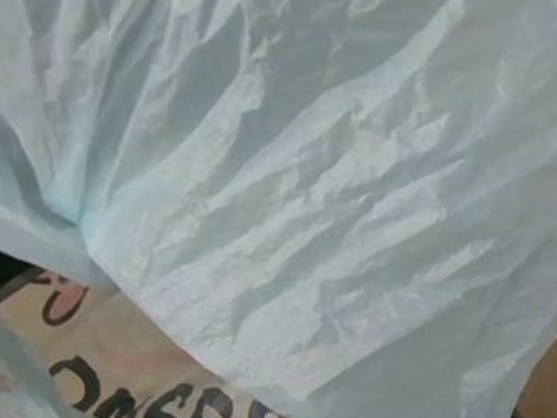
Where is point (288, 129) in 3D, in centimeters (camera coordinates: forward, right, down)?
(8.9, 0.2, -0.9)

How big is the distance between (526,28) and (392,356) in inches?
1.70

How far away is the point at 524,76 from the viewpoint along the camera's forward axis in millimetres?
85

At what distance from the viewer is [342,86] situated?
8.8cm

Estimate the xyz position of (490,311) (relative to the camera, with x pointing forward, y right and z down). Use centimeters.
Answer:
(8.4, 2.6, 1.2)

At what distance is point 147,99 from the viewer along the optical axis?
9.4 centimetres

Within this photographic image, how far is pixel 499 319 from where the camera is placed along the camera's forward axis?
0.084m

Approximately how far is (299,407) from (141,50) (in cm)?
4.7

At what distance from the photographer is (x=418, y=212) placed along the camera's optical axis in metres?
0.084

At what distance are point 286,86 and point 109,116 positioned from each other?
0.022 metres

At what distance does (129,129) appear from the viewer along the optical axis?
95 mm

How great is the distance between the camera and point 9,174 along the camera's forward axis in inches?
3.96

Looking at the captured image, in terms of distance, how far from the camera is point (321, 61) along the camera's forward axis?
0.089 meters

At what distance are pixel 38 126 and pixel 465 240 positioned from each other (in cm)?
5.5
